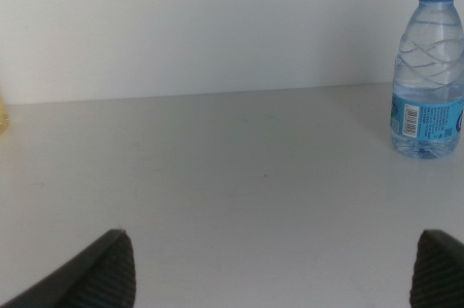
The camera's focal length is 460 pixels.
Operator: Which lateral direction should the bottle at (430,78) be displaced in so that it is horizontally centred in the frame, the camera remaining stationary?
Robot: left
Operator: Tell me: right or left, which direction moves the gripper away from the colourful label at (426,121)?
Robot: left
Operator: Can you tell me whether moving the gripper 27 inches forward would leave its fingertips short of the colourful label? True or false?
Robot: false
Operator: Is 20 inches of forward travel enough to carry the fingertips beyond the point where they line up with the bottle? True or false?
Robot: true
